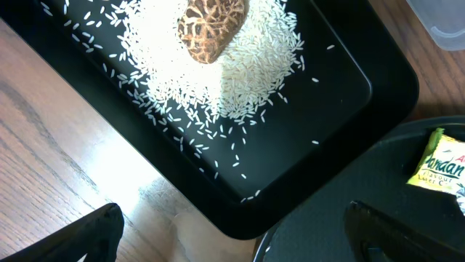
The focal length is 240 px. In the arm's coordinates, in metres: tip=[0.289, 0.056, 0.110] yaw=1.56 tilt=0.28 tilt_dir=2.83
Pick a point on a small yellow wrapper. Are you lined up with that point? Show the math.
Small yellow wrapper: pixel (439, 172)
Going straight down, the gripper lands at: (221, 144)
Gap right in the picture ~ 0.201 m
Gap up in the picture ~ -0.025 m
Picture right, in the arm's axes = (cos(yaw), sin(yaw)) = (cos(1.56), sin(1.56)) = (0.011, 1.000)
Picture up, in the arm's axes = (-sin(yaw), cos(yaw)) = (-1.000, 0.011)
Move = gap right * picture right + gap up * picture up = 0.201 * (0.011, 1.000) + (-0.025) * (-1.000, 0.011) = (0.027, 0.201) m
New position = tip + move = (0.289, 0.056) + (0.027, 0.201) = (0.316, 0.257) m
Distance to move = sqrt(0.027**2 + 0.201**2) = 0.203 m
Lined up (within 0.02 m)? 0.203 >= 0.02, so no
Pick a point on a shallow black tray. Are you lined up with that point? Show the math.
Shallow black tray: pixel (343, 111)
Going straight down, the gripper lands at: (221, 144)
Gap right in the picture ~ 0.109 m
Gap up in the picture ~ 0.030 m
Picture right, in the arm's axes = (cos(yaw), sin(yaw)) = (cos(1.56), sin(1.56)) = (0.011, 1.000)
Picture up, in the arm's axes = (-sin(yaw), cos(yaw)) = (-1.000, 0.011)
Move = gap right * picture right + gap up * picture up = 0.109 * (0.011, 1.000) + 0.030 * (-1.000, 0.011) = (-0.029, 0.109) m
New position = tip + move = (0.289, 0.056) + (-0.029, 0.109) = (0.260, 0.165) m
Distance to move = sqrt((-0.029)**2 + 0.109**2) = 0.113 m
Lined up (within 0.02 m)? 0.113 >= 0.02, so no
